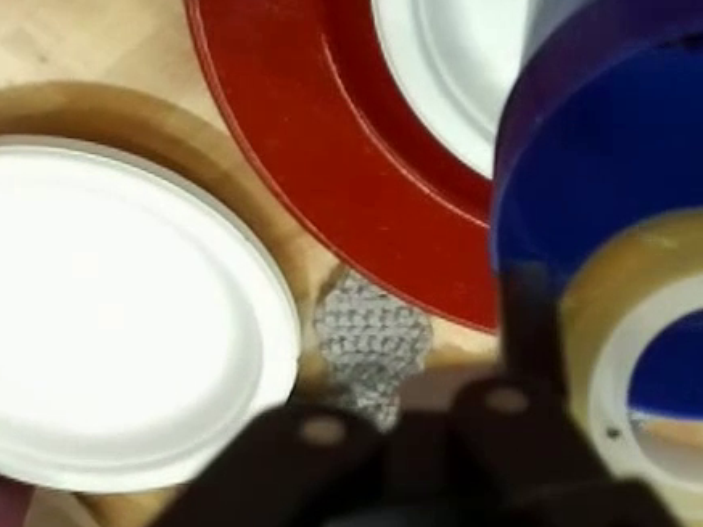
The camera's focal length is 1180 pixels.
pixel (242, 489) camera depth	0.11 m.
foreground pick, pixel (308, 301) vs pixel (256, 49)	Pixel (256, 49).
sensor-to-larger glossy red plate near (287, 37) distance	0.34 m.
